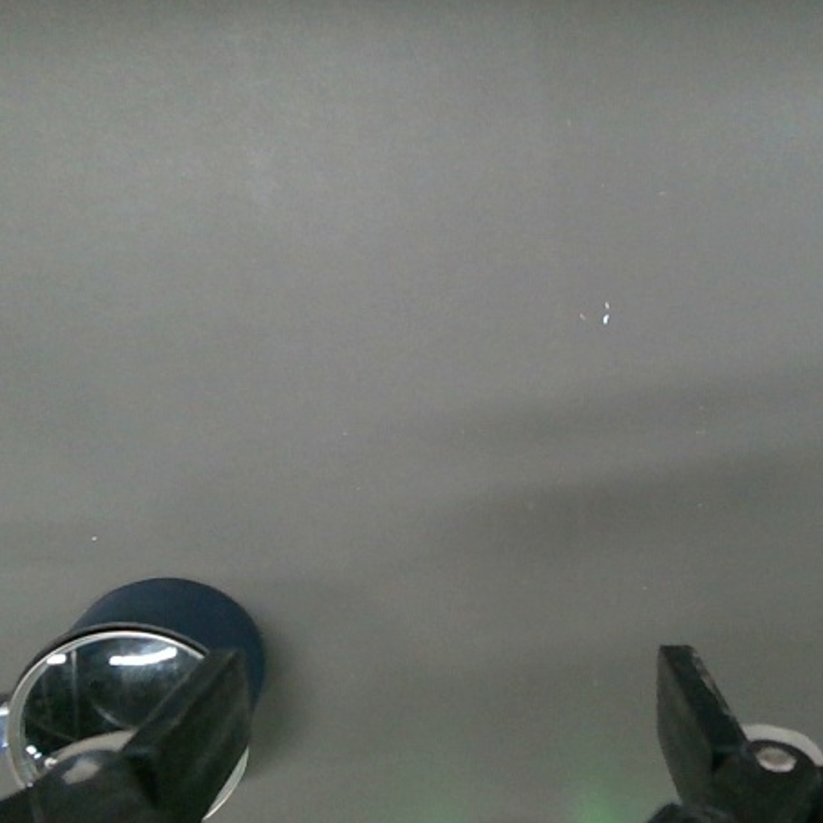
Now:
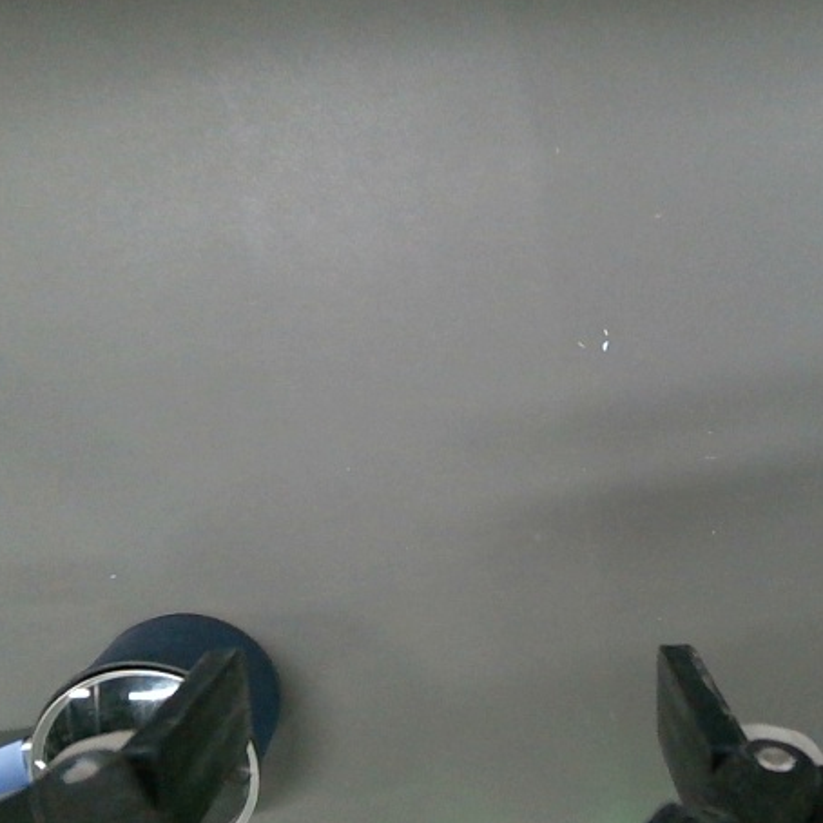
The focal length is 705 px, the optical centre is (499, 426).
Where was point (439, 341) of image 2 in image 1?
[443, 307]
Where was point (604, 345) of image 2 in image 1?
[605, 318]
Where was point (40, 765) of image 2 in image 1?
[17, 730]
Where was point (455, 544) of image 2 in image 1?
[450, 511]
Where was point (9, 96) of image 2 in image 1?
[1, 28]
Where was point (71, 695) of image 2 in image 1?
[49, 660]
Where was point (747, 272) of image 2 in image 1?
[744, 252]
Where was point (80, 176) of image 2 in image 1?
[77, 118]
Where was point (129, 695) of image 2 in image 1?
[110, 659]
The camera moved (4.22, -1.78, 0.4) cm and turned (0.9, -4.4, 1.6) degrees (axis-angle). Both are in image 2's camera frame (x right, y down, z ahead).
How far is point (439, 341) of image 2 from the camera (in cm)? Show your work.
Same point in image 1: (443, 307)
Lens distortion: small
With the camera's turn undone = (443, 307) rotated by (-0.9, 4.4, -1.6) degrees = (494, 320)
Shift in x = 494 - 439 = 55 px
Pixels from centre = 494 - 499 = -5 px
Depth = (focal length * move right - pixels from centre * move ahead) / shift = (705 * 4.22 - (-5) * 0.4) / 55 = (2975.1 - (-2)) / 55 = 2977.1 / 55 = 54.1 cm
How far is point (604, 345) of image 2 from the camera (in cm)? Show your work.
Same point in image 1: (605, 318)
Lens distortion: small
With the camera's turn undone = (605, 318) rotated by (-0.9, 4.4, -1.6) degrees = (658, 324)
Shift in x = 658 - 604 = 54 px
Pixels from centre = 658 - 499 = 159 px
Depth = (focal length * move right - pixels from centre * move ahead) / shift = (705 * 4.22 - 159 * 0.4) / 54 = (2975.1 - 63.6) / 54 = 2911.5 / 54 = 53.9 cm
